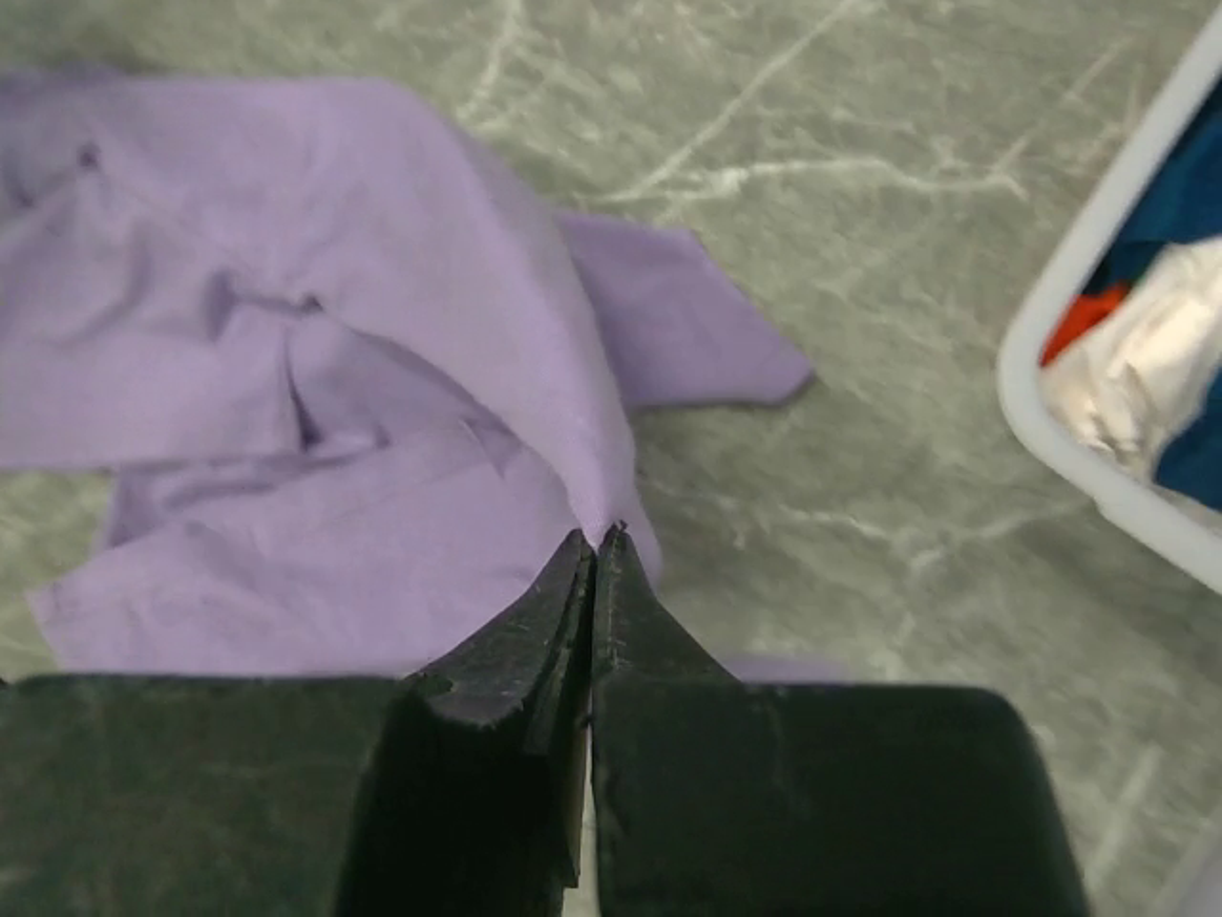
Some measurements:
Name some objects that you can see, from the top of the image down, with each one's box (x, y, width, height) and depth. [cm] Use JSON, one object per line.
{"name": "white plastic basket", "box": [999, 6, 223, 586], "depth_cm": 26.5}
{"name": "dark blue cloth", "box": [1085, 82, 137, 210], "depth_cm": 29.8}
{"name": "white cloth", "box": [1041, 237, 181, 243], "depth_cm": 32.1}
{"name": "red cloth", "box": [1041, 283, 89, 84], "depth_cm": 31.8}

